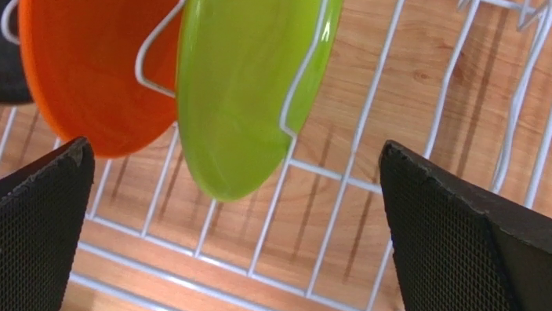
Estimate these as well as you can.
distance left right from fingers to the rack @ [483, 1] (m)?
About 0.138 meters to the right.
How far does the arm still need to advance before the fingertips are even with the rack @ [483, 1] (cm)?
14.1 centimeters.
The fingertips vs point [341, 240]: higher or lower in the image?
In the image, the fingertips appear higher than point [341, 240].
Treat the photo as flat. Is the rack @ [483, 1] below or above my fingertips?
In the photo, the rack @ [483, 1] is above the fingertips.
